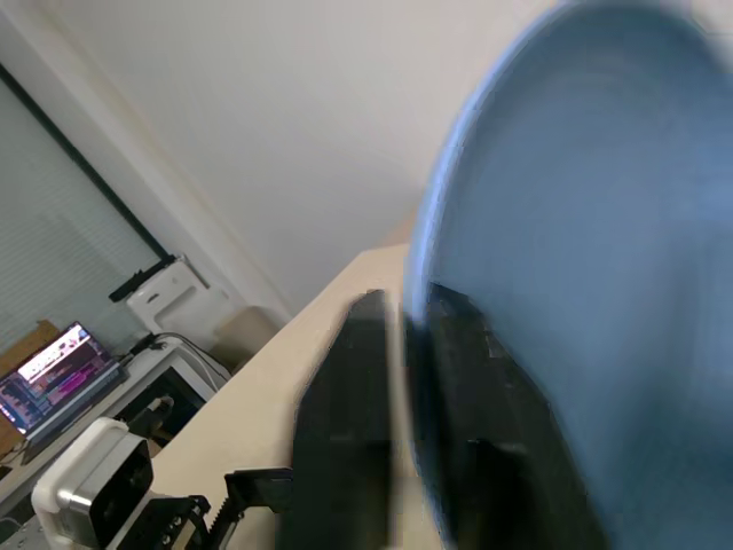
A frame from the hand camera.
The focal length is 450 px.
**closest to cam between the surface at (557, 115) and the surface at (388, 100)?
A: the surface at (557, 115)
B: the surface at (388, 100)**
A

**Checking: how far is the surface at (420, 368) from my camera right now?
A: 5.2cm
B: 11.2cm
C: 7.6cm
D: 3.6cm**
C

**What's the distance to the surface at (380, 105) from the camera position?
A: 40.5cm
B: 80.8cm**
B

**The surface at (105, 473) vs the surface at (620, 17): is the first one nearer the camera?
A: No
B: Yes**
A

**Estimate how far from the lens the surface at (432, 321) is.
A: 3.9cm
B: 15.8cm
C: 31.8cm
D: 7.8cm**
D

